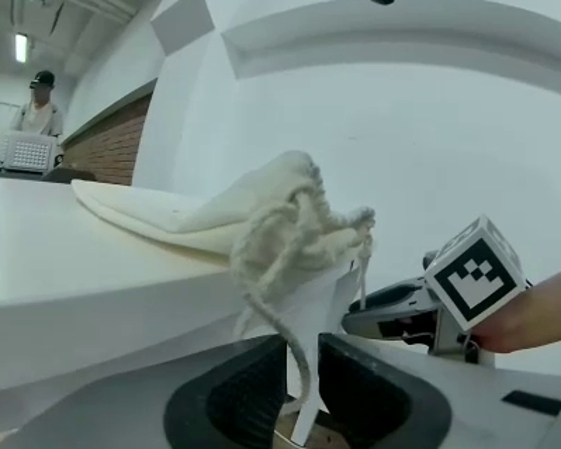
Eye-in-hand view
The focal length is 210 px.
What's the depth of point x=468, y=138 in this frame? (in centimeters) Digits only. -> 44.8
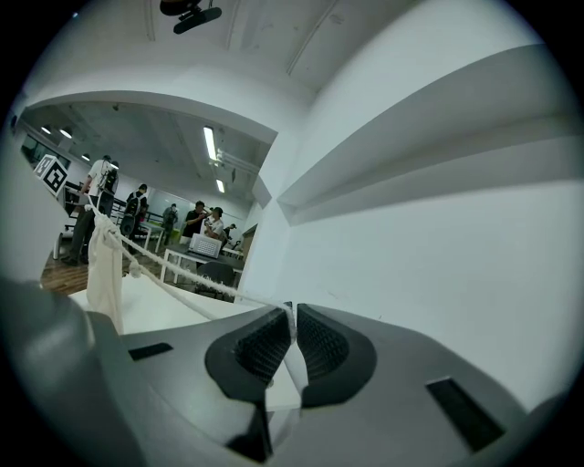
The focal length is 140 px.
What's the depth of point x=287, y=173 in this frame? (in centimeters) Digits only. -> 93.5
